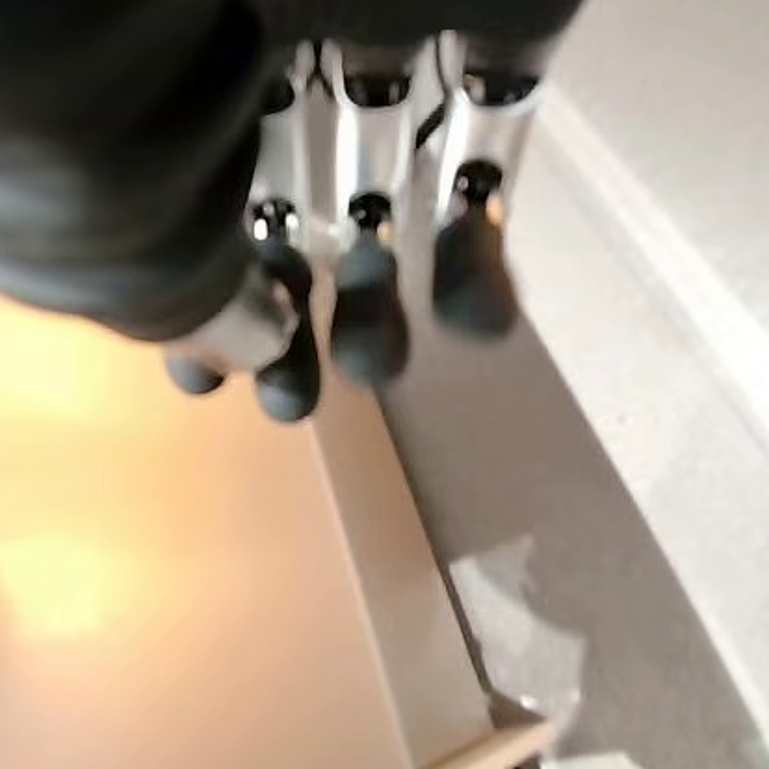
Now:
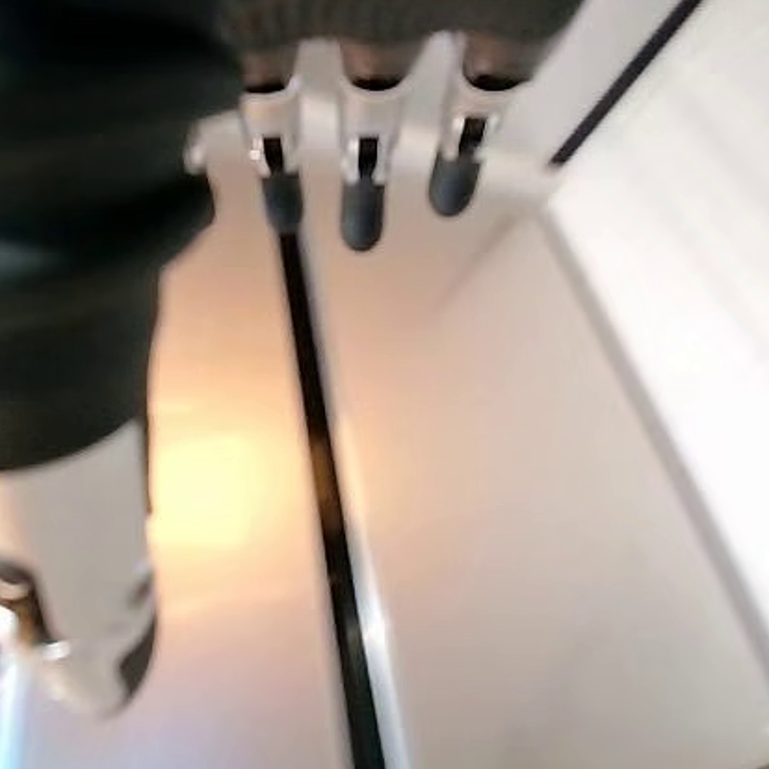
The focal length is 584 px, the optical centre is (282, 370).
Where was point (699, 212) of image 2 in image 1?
hidden
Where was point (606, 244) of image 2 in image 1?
hidden
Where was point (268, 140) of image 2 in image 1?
on the gripper
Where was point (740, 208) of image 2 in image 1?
hidden
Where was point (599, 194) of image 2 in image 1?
hidden
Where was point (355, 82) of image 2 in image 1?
on the gripper
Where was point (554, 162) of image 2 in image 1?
hidden
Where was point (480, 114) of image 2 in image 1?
on the gripper
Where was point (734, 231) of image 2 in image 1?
hidden
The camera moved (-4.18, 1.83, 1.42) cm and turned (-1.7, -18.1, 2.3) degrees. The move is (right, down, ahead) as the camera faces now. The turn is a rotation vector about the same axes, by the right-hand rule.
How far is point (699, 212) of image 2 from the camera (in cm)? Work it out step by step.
Match in image 1: hidden, so can't triangulate
Depth by eye ≈ 90.1 cm
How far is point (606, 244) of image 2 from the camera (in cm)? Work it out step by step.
Match in image 1: hidden, so can't triangulate
Depth by eye ≈ 105.2 cm
